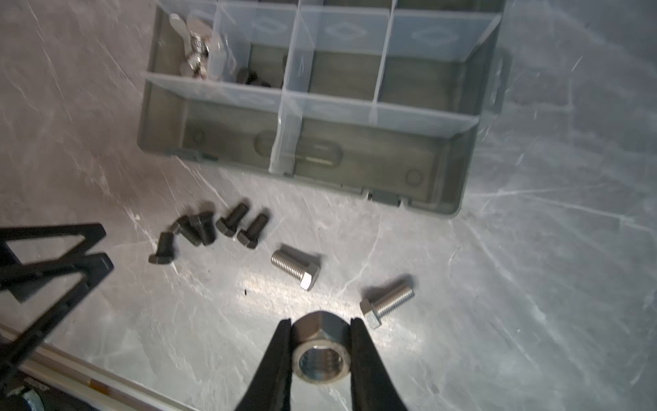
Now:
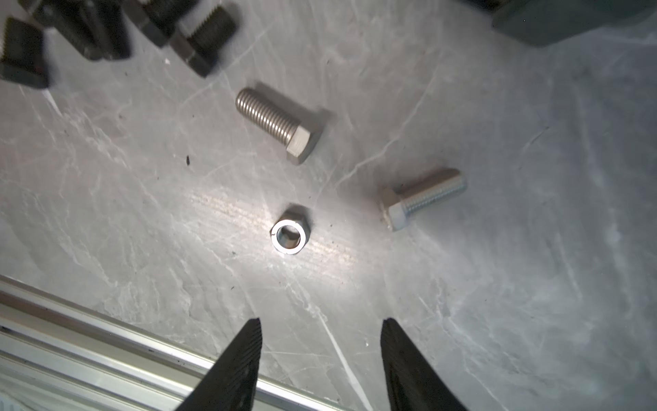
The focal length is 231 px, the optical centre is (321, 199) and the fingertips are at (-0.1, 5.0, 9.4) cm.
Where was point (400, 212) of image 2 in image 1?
[373, 317]
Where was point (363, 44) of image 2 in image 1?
[336, 217]
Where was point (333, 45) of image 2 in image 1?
[320, 220]
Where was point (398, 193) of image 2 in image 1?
[371, 302]
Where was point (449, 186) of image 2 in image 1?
[402, 295]
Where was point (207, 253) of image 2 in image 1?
[258, 353]
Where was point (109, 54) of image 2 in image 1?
[206, 242]
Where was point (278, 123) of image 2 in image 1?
[294, 268]
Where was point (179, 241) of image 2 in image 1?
[240, 346]
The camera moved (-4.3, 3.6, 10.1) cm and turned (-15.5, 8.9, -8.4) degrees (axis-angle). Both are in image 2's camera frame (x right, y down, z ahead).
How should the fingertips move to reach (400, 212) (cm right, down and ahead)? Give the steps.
In image 1: (373, 317)
Lens distortion: small
With the camera's turn undone = (373, 317) rotated by (15.5, -8.9, 8.4) degrees = (322, 248)
Disparity in x = 322 - 400 = -78 px
Pixels from centre = 322 - 321 = 1 px
Depth = (focal length · move right - pixels from centre · move ahead) / disparity = (231 · (-4.3) - 1 · 10.1) / (-78) = (-993.3 - 10.1) / (-78) = -1003.4 / (-78) = 12.9 cm
Right of the camera = (x - centre x) · depth / focal length = (400 - 321) · 12.9 / 231 = 4.4 cm
Down from the camera = (y - centre y) · depth / focal length = (212 - 199) · 12.9 / 231 = 0.7 cm
From the fingertips = (right, down, depth) - fingertips = (4.4, 0.7, 12.9) - (-0.1, 5.0, 9.4) = (4.5, -4.3, 3.5) cm
Between the fingers? no
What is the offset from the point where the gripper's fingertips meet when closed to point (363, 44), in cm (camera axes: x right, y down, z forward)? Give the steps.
In image 1: (336, 217)
Lens distortion: small, but non-square pixels can throw off triangulation
Depth ≈ 13.2 cm
Right of the camera ≈ 2.5 cm
Down from the camera ≈ -8.3 cm
From the fingertips = (right, down, depth) - fingertips = (2.5, -8.3, 13.2) - (-0.1, 5.0, 9.4) = (2.6, -13.3, 3.8) cm
Between the fingers? no
